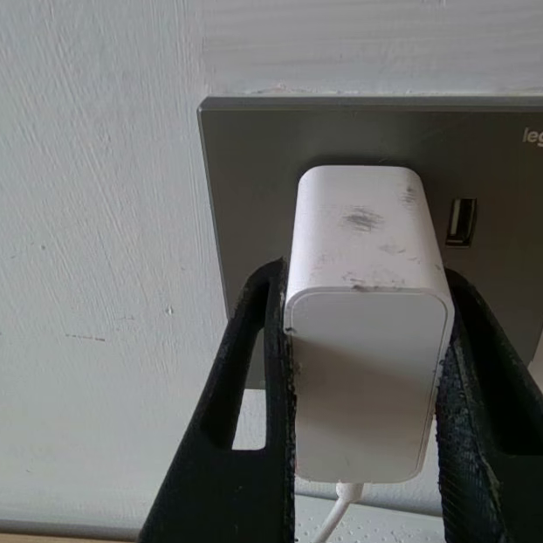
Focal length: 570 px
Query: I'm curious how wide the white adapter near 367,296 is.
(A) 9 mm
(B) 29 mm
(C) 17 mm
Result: B
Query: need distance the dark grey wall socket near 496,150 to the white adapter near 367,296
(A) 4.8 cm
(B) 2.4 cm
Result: A
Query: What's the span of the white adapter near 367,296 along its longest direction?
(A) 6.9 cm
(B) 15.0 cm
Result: A
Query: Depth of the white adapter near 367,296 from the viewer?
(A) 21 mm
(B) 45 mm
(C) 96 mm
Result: C
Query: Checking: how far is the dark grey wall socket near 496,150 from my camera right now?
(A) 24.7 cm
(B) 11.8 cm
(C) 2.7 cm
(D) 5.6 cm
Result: B
